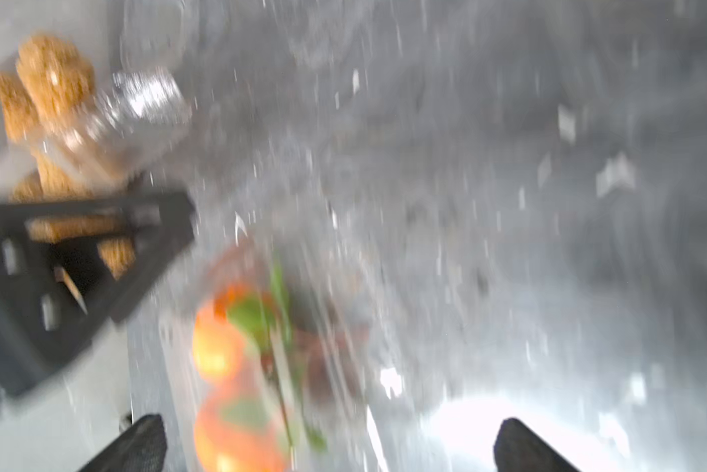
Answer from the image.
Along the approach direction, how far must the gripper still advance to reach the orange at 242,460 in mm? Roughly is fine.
48
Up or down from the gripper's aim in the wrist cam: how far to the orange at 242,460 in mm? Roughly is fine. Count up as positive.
-88
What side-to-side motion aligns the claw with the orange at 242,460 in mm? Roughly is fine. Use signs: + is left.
+49
